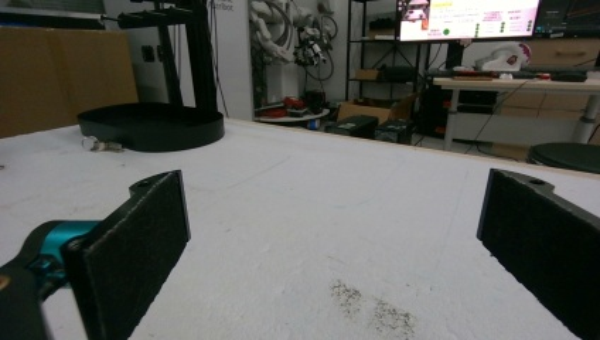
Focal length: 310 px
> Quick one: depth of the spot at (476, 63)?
about 1570 mm
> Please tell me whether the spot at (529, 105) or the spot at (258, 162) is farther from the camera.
the spot at (529, 105)
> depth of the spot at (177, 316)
about 165 mm
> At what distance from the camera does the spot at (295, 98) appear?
about 2666 mm
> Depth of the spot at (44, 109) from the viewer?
about 1021 mm
